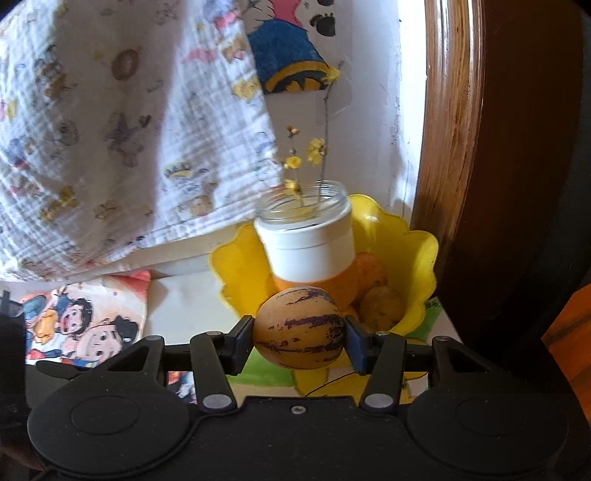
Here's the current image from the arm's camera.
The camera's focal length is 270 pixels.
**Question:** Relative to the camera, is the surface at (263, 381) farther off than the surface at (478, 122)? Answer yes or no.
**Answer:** Yes.

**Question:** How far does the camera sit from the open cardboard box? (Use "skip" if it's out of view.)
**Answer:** skip

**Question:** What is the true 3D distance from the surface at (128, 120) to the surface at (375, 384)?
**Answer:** 33.7 cm.

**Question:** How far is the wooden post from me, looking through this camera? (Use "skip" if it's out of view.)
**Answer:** 21.9 cm.

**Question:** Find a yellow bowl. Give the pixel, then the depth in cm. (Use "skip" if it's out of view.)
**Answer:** (417, 259), 27.0 cm

